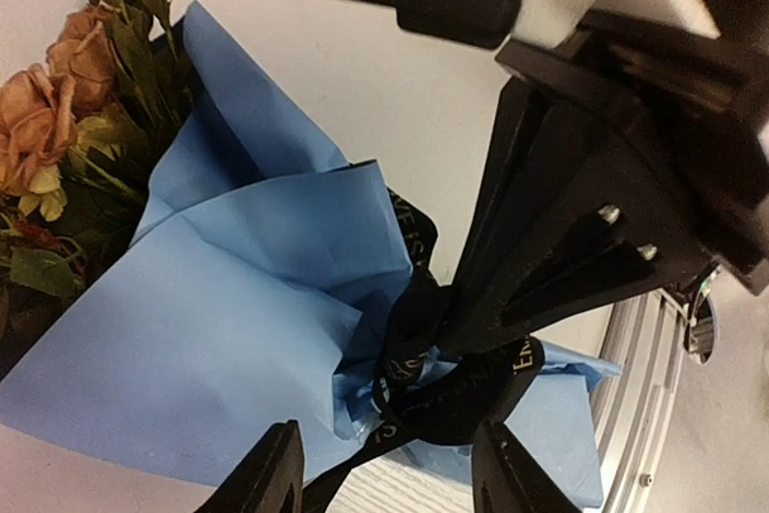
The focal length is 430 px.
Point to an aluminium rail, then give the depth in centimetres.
column 638, row 369, 30.6 cm
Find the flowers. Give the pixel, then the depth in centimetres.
column 57, row 116, 15.7 cm
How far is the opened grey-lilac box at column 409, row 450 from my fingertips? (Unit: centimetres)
not in this picture
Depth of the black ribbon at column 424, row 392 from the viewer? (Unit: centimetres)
16.8 cm
